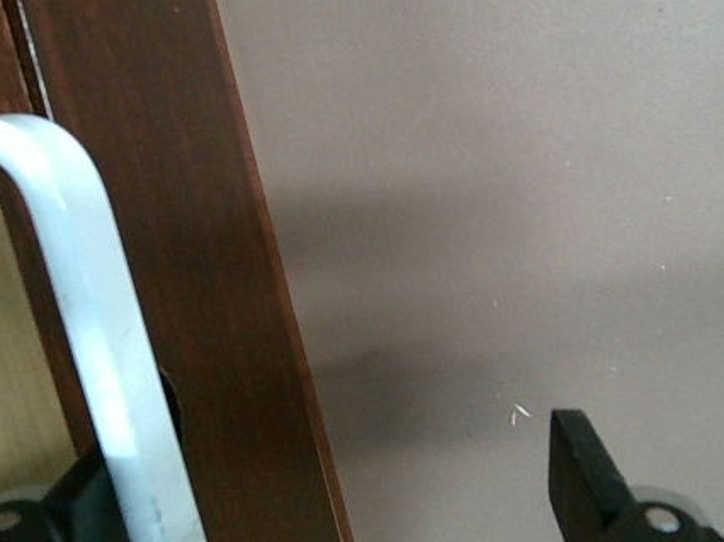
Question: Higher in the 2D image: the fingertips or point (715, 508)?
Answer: The fingertips are higher in the 2D image.

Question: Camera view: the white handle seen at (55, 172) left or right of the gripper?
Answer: The white handle seen at (55, 172)? left.

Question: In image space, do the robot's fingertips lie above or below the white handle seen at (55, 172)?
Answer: The robot's fingertips appear below the white handle seen at (55, 172) in the image.

